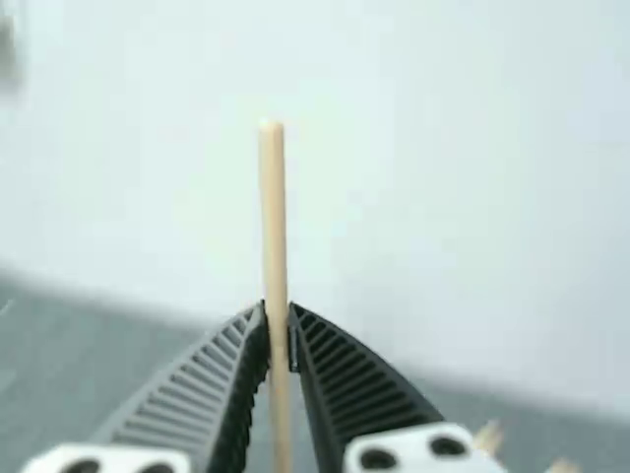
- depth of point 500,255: 45.9 centimetres.
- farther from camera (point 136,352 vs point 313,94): Point 136,352.
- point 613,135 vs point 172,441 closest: Point 172,441.
